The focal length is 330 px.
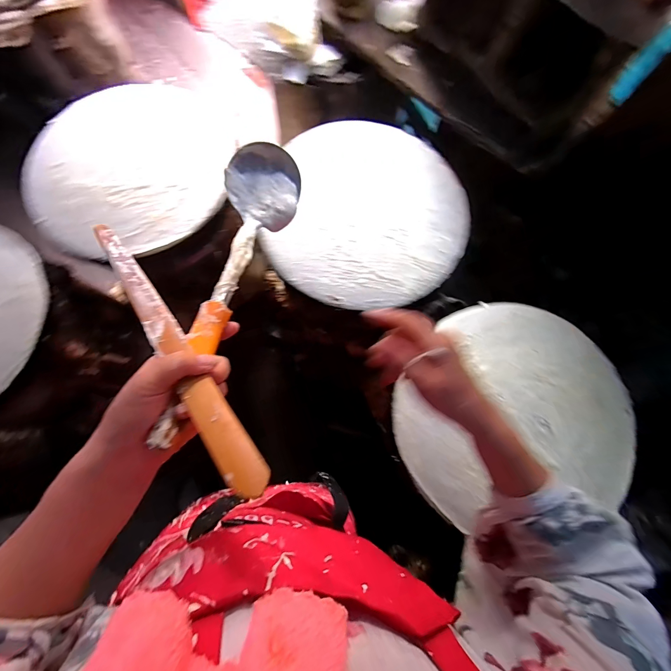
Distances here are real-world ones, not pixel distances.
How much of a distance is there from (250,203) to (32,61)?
1.512 m

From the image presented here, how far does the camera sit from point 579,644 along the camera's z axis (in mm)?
251

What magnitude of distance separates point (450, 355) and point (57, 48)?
1.825 metres

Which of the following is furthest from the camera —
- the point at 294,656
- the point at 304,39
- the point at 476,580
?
the point at 304,39

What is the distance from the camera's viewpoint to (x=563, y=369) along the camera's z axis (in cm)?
54.0

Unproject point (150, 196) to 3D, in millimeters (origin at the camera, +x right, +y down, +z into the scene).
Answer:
(-341, -256, 606)

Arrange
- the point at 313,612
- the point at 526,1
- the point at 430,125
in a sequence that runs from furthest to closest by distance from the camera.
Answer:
the point at 430,125
the point at 526,1
the point at 313,612

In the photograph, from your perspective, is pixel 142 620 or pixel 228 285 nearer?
pixel 142 620

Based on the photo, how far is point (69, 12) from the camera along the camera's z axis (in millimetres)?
1204

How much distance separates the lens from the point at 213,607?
0.200 meters

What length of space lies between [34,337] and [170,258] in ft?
0.851

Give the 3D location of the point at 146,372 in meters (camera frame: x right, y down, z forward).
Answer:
(-0.147, 0.028, 0.256)

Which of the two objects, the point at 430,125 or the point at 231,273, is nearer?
the point at 231,273

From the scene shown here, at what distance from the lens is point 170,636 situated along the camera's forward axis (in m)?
0.148

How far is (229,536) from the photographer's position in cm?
28.7

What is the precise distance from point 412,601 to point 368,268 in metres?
0.455

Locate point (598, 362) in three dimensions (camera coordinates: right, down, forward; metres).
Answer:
(0.431, 0.045, 0.539)

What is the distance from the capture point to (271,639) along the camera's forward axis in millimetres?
149

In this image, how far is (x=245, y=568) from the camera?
0.242 metres

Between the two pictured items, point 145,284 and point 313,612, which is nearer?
point 313,612

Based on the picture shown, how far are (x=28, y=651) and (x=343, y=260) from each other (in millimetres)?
541

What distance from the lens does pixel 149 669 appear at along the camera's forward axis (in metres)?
0.133

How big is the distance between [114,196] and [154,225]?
9.4cm
